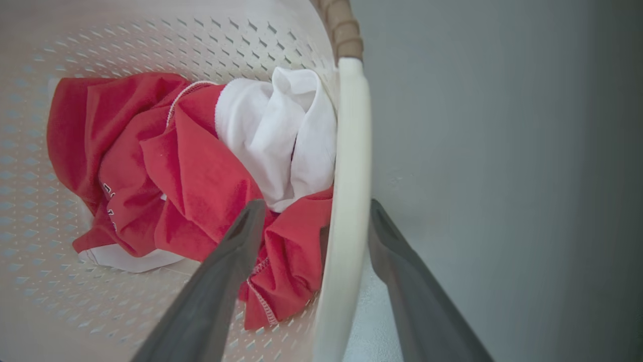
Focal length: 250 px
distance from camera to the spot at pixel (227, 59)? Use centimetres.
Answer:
17.4 centimetres
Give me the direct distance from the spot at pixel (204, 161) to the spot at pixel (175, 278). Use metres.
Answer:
0.119 metres
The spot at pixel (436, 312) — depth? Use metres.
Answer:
0.058 metres
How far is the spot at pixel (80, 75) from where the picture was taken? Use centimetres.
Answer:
18.3 centimetres
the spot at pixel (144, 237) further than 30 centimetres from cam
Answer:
No
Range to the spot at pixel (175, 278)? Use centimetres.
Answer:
20.4 centimetres
